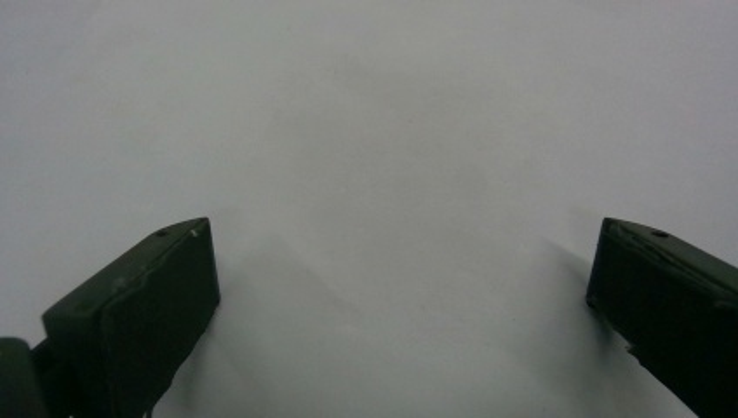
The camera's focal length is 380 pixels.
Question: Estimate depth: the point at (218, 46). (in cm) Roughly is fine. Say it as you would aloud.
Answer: Fourteen centimetres.

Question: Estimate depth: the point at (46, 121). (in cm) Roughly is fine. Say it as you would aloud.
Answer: Twelve centimetres.

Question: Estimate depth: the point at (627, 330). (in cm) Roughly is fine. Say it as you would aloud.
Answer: Seven centimetres.

